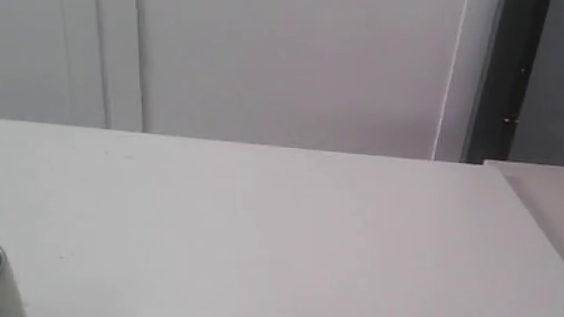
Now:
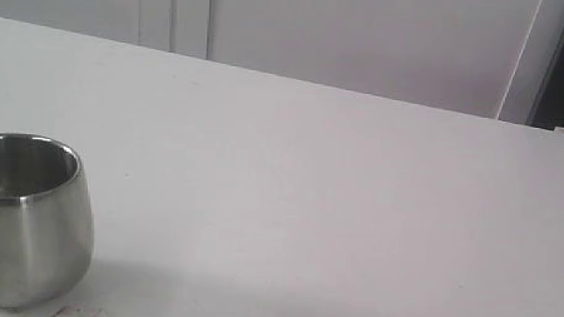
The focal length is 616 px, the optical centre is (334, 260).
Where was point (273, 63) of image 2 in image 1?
[208, 127]
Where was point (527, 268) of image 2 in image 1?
[468, 303]
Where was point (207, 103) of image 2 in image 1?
[143, 174]
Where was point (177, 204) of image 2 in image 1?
[116, 281]
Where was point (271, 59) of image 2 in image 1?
[206, 123]
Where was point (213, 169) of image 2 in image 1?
[152, 240]
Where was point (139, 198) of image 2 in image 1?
[77, 279]
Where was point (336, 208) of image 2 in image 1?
[278, 265]
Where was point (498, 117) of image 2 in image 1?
[433, 157]
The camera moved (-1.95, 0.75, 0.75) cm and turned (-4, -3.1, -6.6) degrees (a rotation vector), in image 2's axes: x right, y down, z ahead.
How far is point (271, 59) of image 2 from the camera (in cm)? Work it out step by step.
Match in image 1: (206, 123)
Lens distortion: small
Without the rotation = (206, 123) rotated by (4, 3.1, 6.6) degrees = (257, 66)
Disparity in x = 257 - 271 = -14 px
Pixels from centre = 257 - 334 = -77 px
Depth = (focal length * move right - pixels from centre * move ahead) / disparity = (616 * (-1.95) - (-77) * 0.75) / (-14) = (-1201.2 - (-57.75)) / (-14) = -1143.45 / (-14) = 81.7 cm
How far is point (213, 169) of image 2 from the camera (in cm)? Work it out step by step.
Match in image 1: (152, 240)
Lens distortion: small
Without the rotation = (152, 240) rotated by (4, 3.1, 6.6) degrees = (193, 179)
Disparity in x = 193 - 213 = -20 px
Pixels from centre = 193 - 334 = -141 px
Depth = (focal length * move right - pixels from centre * move ahead) / disparity = (616 * (-1.95) - (-141) * 0.75) / (-20) = (-1201.2 - (-105.75)) / (-20) = -1095.45 / (-20) = 54.8 cm
